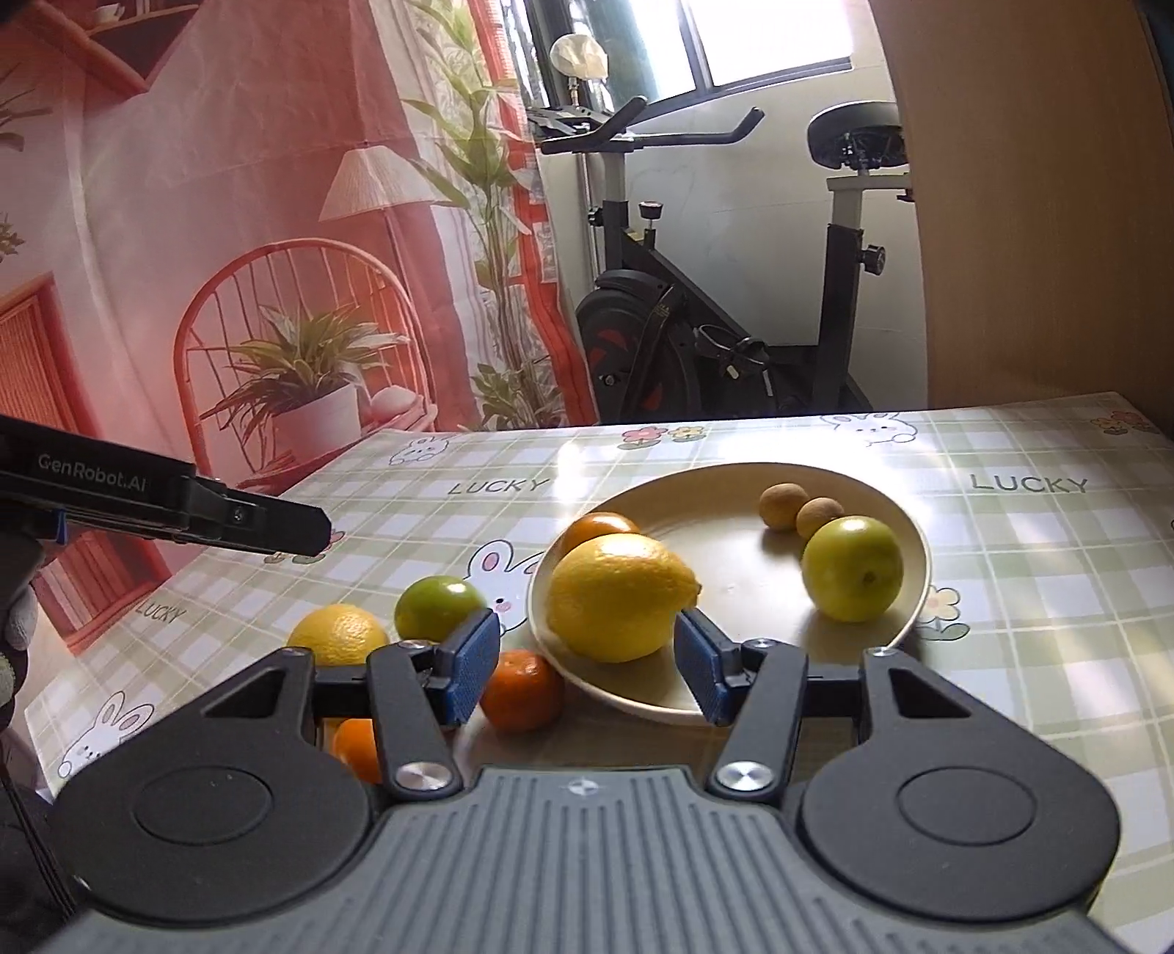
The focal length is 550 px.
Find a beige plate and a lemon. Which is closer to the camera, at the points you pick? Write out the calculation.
Beige plate: at (696, 499), depth ≈ 32.9 cm
Lemon: at (616, 596), depth ≈ 21.0 cm
Comparison: 21.0 < 32.9
Answer: lemon
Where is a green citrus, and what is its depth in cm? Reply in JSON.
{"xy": [436, 607], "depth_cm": 24.7}
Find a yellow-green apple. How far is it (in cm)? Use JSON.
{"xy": [850, 567], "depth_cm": 20.0}
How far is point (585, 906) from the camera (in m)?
0.037
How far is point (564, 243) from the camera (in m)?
1.412
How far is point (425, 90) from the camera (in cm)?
79.8
